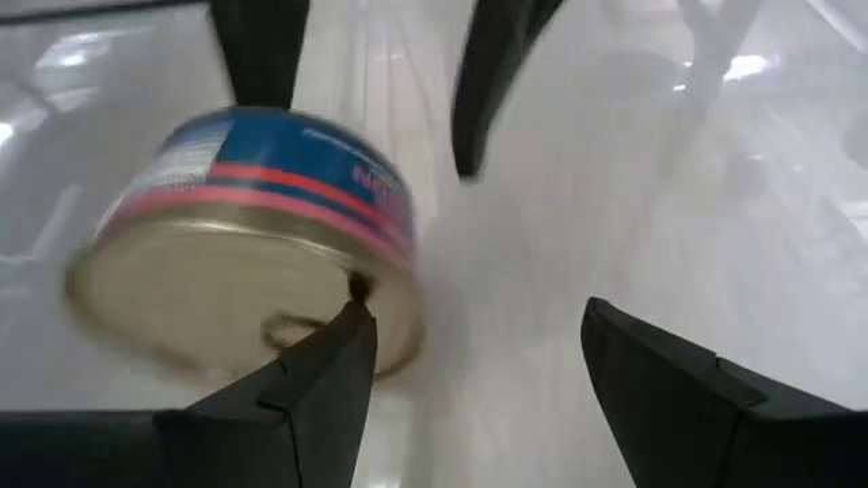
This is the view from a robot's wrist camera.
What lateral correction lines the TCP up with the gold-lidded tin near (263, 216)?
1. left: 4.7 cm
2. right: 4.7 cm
1. left: 4.7 cm

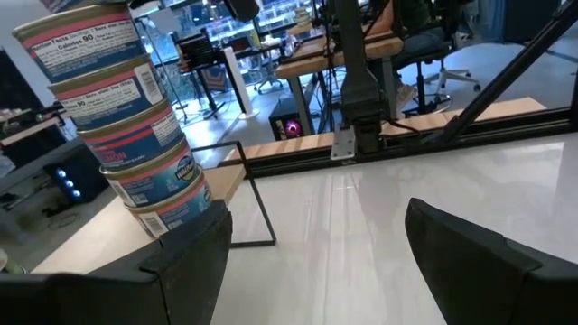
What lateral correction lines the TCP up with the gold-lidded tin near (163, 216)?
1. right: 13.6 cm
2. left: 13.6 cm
2. left: 13.6 cm

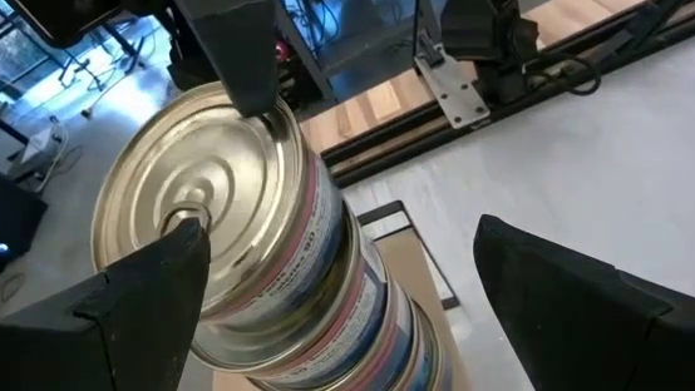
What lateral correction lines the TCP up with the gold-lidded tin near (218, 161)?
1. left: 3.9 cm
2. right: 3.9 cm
1. left: 3.9 cm

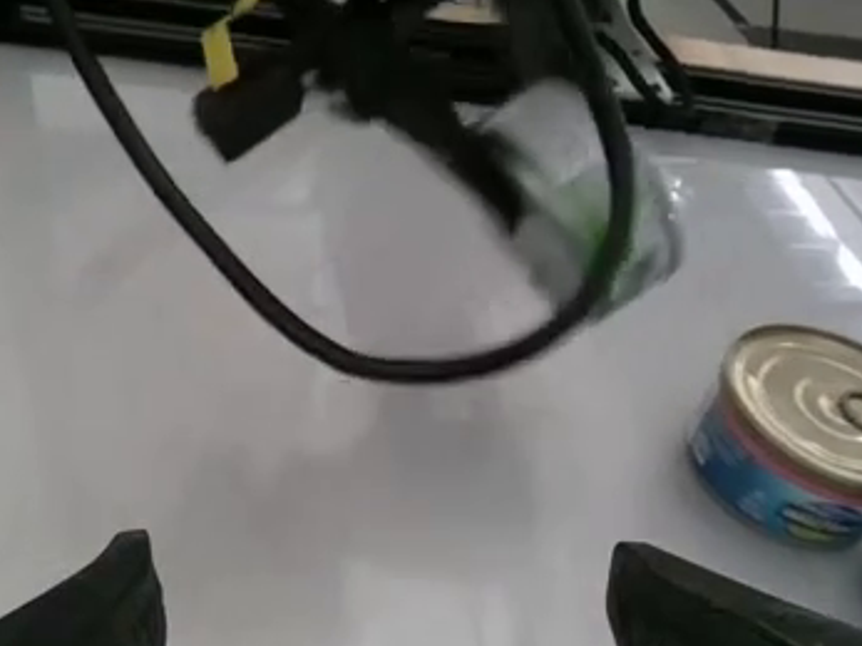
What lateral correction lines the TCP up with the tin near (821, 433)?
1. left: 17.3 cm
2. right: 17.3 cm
2. right: 17.3 cm

